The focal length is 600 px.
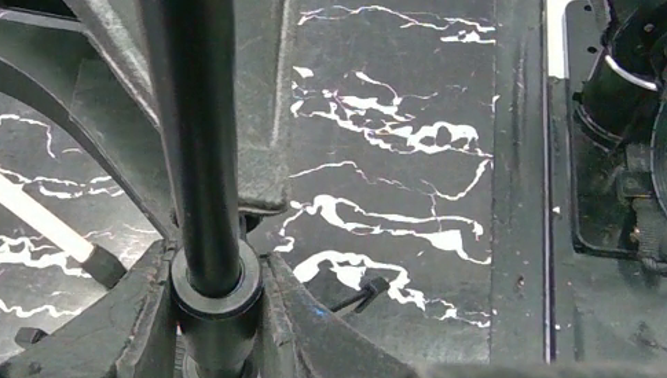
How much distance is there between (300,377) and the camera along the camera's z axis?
0.240ft

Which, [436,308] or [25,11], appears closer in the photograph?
[25,11]

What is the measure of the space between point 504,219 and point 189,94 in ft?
1.112

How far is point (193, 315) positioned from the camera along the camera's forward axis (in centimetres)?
11.4

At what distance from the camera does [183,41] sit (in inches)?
2.37

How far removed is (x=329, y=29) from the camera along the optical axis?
0.475 meters

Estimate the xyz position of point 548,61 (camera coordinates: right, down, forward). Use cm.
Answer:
(14.6, -8.9, 44.5)

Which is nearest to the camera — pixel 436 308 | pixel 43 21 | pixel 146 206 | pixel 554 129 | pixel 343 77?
pixel 146 206

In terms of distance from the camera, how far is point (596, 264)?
0.367m

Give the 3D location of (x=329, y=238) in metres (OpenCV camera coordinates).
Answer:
(-0.004, 0.031, 0.380)

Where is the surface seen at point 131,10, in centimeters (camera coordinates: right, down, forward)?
(-4.4, -3.9, 12.5)

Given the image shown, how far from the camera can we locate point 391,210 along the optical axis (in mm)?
388

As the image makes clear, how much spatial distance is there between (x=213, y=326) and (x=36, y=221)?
0.264 meters

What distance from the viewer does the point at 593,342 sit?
344mm

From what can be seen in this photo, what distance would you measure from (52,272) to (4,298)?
0.036 meters

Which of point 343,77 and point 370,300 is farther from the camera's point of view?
point 343,77

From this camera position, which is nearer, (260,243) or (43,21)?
(43,21)

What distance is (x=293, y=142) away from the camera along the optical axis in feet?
1.377

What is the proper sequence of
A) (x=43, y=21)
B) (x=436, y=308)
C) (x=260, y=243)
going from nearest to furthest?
1. (x=43, y=21)
2. (x=436, y=308)
3. (x=260, y=243)

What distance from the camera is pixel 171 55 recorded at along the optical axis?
0.062 meters

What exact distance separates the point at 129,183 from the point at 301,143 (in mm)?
268

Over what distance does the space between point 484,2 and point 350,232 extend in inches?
8.74

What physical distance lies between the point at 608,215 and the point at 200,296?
1.049 ft
